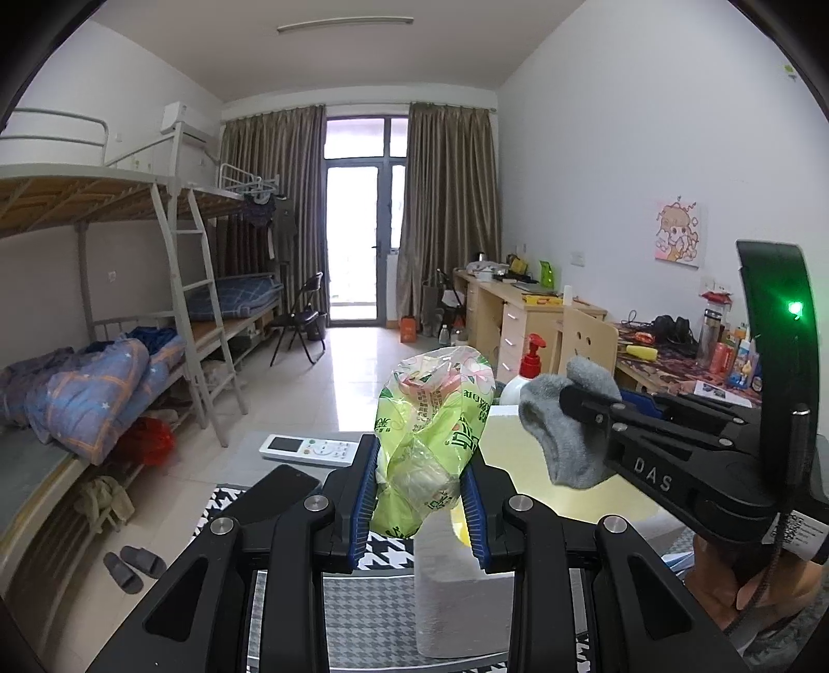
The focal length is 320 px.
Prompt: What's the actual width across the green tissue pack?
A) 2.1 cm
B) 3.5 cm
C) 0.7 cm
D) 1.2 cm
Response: B) 3.5 cm

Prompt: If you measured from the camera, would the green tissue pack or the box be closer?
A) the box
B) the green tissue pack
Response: B) the green tissue pack

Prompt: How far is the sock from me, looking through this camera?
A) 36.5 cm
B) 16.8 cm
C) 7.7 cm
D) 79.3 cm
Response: B) 16.8 cm

